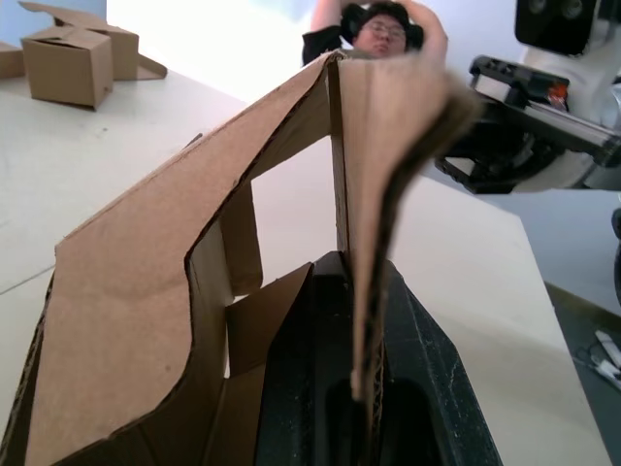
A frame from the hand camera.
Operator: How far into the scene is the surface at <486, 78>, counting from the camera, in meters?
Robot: approximately 0.197 m
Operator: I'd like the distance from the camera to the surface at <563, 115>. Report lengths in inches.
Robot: approximately 6.6 in
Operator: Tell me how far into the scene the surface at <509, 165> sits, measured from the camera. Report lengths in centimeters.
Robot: approximately 19.2 cm
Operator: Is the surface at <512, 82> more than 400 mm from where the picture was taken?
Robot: no
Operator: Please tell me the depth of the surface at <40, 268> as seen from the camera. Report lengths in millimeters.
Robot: approximately 248 mm
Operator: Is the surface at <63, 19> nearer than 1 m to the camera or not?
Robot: yes
